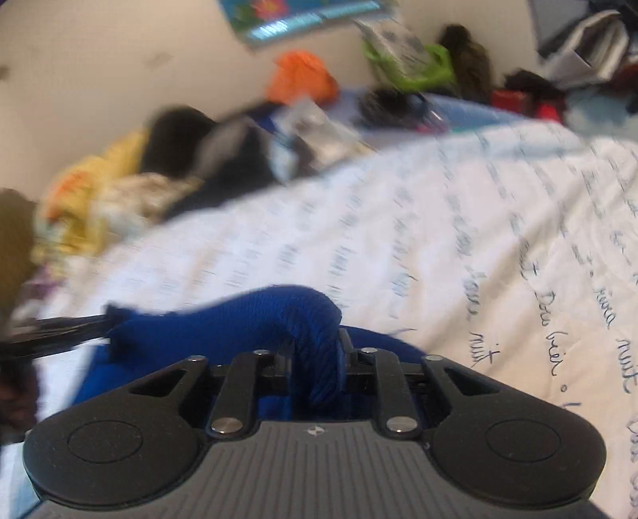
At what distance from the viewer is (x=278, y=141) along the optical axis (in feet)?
2.01

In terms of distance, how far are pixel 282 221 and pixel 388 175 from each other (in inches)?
6.73

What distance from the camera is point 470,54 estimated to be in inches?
62.20

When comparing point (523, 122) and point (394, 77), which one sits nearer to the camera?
point (523, 122)

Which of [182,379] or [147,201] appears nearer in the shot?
[182,379]

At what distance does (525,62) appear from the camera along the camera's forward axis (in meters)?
1.31

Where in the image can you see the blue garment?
(279, 323)

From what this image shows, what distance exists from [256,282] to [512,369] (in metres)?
0.28

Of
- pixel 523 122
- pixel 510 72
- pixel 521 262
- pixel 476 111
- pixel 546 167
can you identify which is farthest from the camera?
pixel 510 72

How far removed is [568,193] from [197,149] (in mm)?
912

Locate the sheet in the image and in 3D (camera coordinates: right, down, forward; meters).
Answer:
(479, 224), at (0.173, -0.046, 0.283)

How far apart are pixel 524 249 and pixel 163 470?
0.30m

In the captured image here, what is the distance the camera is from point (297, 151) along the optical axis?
0.59 meters

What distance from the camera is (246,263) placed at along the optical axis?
386 millimetres

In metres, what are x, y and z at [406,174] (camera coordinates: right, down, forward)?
(0.129, -0.135, 0.403)

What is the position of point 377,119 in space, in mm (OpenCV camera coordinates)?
(146, -360, 651)

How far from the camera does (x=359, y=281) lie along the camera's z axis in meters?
0.29

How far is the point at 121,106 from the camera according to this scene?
58.74 inches

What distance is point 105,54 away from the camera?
1.23 meters
